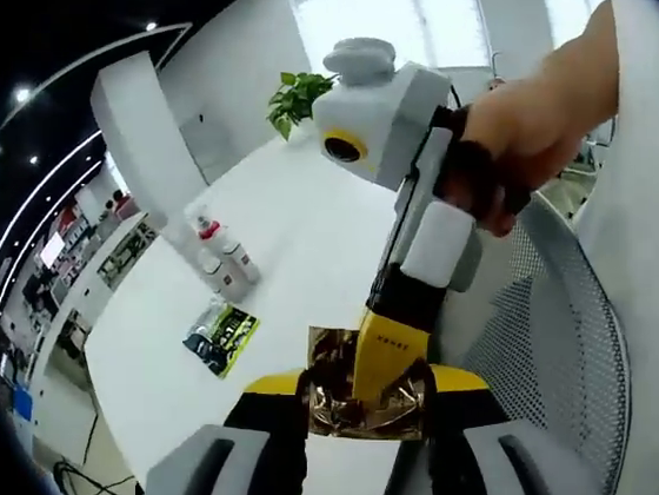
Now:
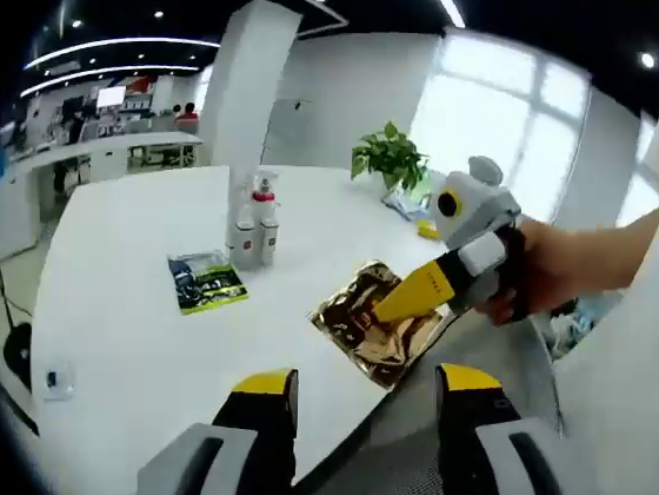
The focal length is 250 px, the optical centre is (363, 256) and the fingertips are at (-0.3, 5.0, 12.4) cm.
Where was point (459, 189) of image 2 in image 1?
[341, 122]
